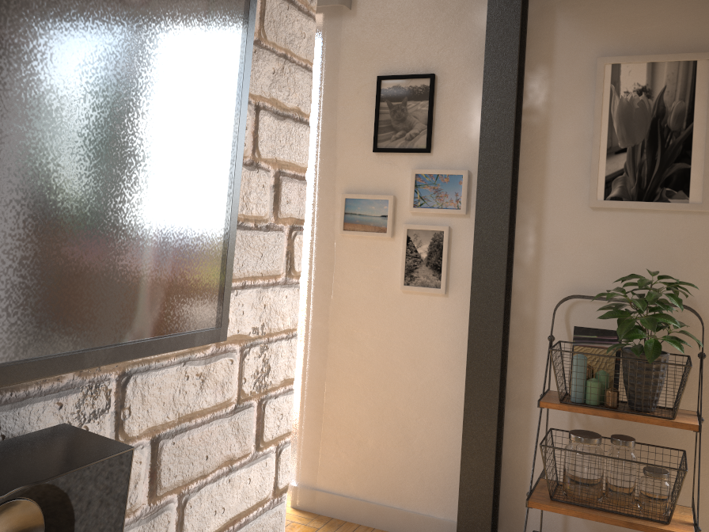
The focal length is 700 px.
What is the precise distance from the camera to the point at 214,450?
79 centimetres

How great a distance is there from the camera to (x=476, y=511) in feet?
8.98

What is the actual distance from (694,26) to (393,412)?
6.30ft

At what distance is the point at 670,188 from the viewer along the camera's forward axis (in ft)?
8.42

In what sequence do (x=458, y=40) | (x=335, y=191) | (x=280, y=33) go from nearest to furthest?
1. (x=280, y=33)
2. (x=458, y=40)
3. (x=335, y=191)

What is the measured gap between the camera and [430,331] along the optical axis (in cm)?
298

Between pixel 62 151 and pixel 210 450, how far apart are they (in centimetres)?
42

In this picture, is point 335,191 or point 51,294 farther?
point 335,191

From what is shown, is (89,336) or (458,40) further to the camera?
(458,40)

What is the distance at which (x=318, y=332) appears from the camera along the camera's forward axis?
3.13 m

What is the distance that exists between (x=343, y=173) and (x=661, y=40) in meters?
1.38

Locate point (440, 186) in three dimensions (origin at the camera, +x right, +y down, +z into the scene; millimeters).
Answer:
(359, -333, 2924)

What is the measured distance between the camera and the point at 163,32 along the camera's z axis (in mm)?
546

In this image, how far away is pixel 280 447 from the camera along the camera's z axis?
36.8 inches

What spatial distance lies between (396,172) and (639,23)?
1109 millimetres

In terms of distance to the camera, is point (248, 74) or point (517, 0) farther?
point (517, 0)

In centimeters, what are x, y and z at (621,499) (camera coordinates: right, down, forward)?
(87, 76, 233)

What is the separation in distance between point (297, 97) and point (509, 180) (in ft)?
6.16

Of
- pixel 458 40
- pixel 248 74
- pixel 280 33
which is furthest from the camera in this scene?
pixel 458 40

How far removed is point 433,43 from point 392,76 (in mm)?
222

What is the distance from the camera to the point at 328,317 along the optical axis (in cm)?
316

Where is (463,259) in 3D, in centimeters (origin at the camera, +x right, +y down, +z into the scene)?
(45, -3, 291)

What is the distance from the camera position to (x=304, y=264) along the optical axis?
10.4 ft
